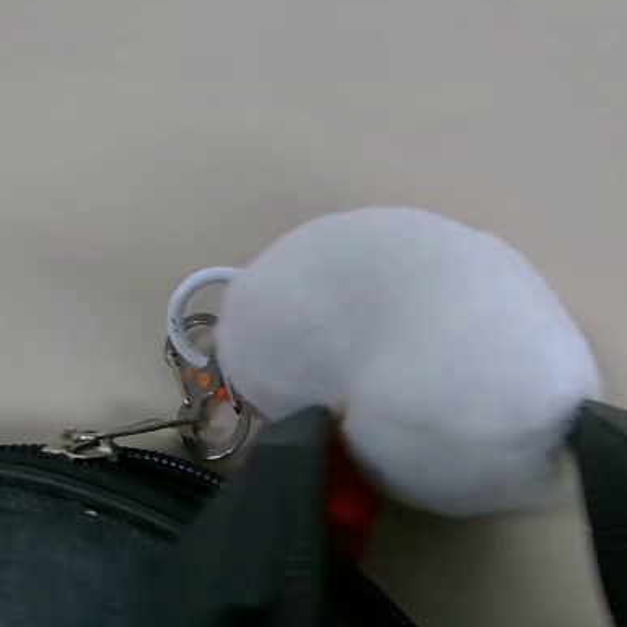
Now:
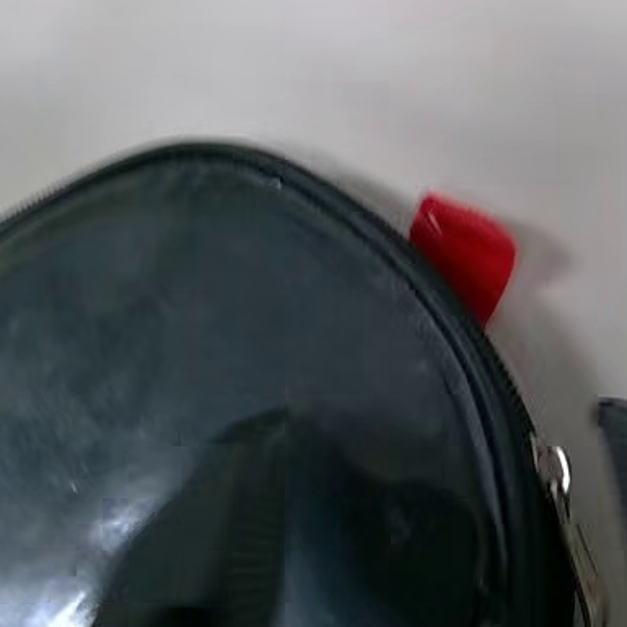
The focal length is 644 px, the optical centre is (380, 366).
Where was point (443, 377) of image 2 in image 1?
moved
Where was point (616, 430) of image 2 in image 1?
on the gripper
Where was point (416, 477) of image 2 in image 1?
moved
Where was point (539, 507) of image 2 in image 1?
on the gripper
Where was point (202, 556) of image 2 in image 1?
on the gripper
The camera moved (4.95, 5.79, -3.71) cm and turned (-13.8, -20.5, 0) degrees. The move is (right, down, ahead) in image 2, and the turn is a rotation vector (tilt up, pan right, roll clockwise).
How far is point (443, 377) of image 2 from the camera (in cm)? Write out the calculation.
Match in image 1: it moved, so can't triangulate
Depth by eye ≈ 10.3 cm
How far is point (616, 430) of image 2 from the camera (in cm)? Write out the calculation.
Match in image 1: it moves with the camera, so can't triangulate
Depth by eye ≈ 9.1 cm
